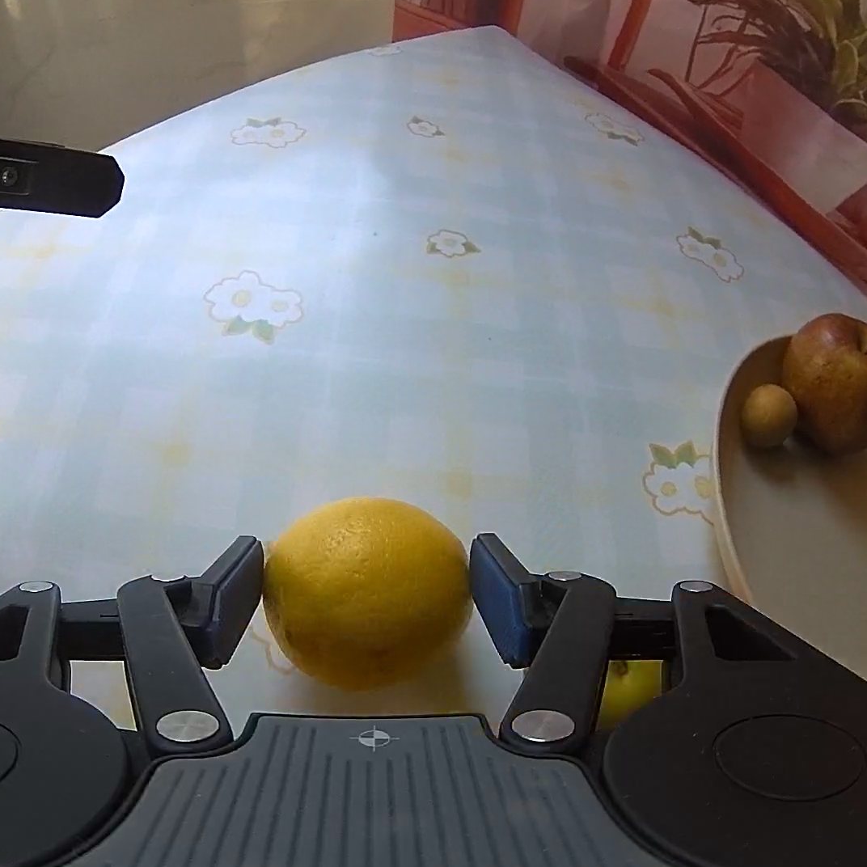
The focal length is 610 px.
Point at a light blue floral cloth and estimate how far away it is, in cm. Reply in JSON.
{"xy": [395, 294], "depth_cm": 27.7}
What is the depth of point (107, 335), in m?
0.26
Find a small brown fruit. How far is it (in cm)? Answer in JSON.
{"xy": [768, 415], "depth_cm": 21.8}
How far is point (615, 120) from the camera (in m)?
0.39
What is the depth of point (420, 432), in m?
0.24
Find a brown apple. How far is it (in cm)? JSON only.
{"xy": [843, 382], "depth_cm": 19.9}
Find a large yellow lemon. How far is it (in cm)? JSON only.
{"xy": [365, 589], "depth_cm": 12.6}
